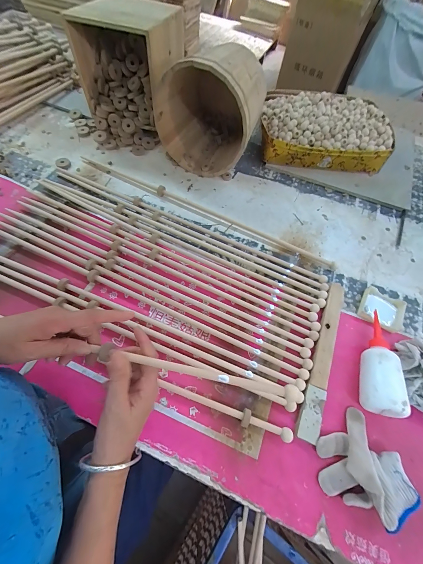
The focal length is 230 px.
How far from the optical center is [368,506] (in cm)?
30.5

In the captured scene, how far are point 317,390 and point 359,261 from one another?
1.026ft

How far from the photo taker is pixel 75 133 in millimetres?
666

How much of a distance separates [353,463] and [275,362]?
0.545 feet

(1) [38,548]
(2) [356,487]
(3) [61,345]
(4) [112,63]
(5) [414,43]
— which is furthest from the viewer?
(5) [414,43]

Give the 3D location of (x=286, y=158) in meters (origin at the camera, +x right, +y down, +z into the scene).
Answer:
(0.203, -0.334, 0.618)

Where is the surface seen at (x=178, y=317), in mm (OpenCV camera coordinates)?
(-62, 69, 438)

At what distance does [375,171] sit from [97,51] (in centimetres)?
80.9

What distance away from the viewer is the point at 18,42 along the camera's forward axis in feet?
2.254

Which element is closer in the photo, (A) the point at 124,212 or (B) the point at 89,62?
(A) the point at 124,212

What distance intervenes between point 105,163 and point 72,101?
0.312 metres

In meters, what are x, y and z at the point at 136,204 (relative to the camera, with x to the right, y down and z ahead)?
(-0.181, -0.184, 0.547)

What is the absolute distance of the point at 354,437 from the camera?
1.130 feet

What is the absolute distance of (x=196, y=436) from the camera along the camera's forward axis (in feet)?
1.160

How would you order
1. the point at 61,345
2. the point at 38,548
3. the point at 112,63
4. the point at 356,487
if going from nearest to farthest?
the point at 38,548
the point at 61,345
the point at 356,487
the point at 112,63

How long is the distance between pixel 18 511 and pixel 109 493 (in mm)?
81

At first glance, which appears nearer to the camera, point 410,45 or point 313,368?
point 313,368

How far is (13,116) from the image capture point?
2.182ft

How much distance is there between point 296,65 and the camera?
1.581 m

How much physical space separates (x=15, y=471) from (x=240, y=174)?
2.267ft

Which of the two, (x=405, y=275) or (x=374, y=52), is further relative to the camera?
(x=374, y=52)

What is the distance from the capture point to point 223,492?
0.324 meters

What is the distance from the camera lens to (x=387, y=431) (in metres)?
0.366
